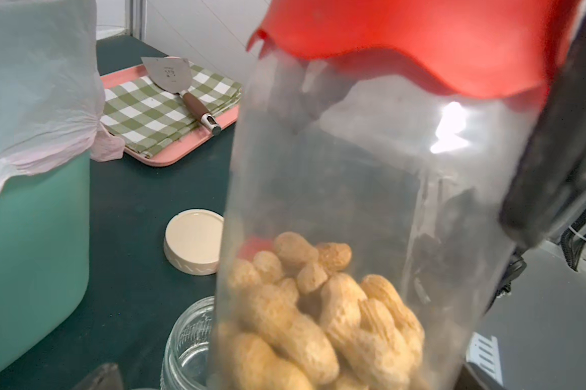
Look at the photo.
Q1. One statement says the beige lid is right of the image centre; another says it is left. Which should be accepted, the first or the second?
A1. the second

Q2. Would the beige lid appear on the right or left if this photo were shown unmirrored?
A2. left

